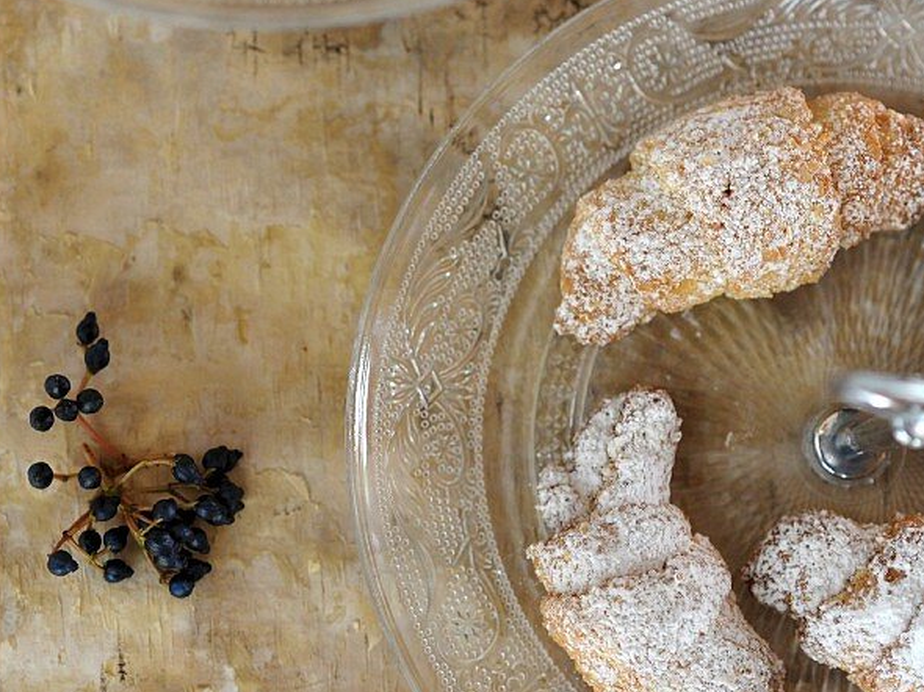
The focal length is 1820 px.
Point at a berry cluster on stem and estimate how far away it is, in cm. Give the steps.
Location: (133, 487)
Edge pixels: (50, 376), (198, 580)
Apparent size = √((198 - 50)² + (580 - 376)²) = 252 px
Actual size ≈ 5.8 cm
Distance from the camera = focal length · actual size / apparent size = 1820 · 5.8 / 252 = 41.9 cm
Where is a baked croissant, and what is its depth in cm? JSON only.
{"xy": [744, 205], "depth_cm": 38.9}
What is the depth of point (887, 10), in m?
0.411
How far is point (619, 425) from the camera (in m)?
0.411
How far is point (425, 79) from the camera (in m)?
0.426
